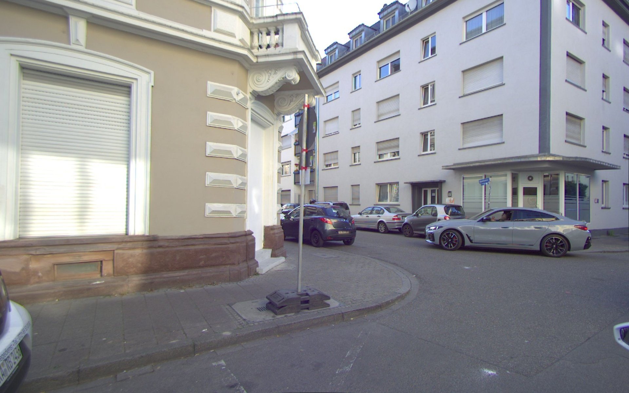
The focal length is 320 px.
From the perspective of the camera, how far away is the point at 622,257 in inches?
363

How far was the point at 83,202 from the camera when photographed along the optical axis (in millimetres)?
5136

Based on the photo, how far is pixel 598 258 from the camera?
29.6ft

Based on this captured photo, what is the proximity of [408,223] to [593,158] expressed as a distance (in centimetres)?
1083

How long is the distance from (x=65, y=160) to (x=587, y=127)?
21.4 meters

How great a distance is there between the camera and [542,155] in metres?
13.7

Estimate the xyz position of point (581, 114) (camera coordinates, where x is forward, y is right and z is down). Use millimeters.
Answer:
(16169, 13279, -4045)

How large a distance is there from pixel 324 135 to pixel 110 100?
22.9m

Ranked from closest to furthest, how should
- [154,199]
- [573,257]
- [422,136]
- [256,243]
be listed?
1. [154,199]
2. [256,243]
3. [573,257]
4. [422,136]

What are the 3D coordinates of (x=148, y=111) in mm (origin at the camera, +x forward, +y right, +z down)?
(5403, -2815, -1406)

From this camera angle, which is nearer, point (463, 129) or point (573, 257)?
point (573, 257)

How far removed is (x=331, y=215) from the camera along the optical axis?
11.1m

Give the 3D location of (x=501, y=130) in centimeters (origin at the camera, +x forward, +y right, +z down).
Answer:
(1542, 881, -313)

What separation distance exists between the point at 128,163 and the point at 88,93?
123 cm

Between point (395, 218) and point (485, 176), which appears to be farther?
point (395, 218)

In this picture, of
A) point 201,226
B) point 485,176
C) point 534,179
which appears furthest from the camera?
point 534,179

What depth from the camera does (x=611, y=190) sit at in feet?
60.7

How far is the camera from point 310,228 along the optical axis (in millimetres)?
11574

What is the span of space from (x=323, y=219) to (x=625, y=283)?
7.56 meters

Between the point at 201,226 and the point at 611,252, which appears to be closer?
the point at 201,226

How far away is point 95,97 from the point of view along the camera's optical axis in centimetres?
524

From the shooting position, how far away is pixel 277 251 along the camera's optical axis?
27.5 feet

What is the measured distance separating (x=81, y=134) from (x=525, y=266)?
958 centimetres
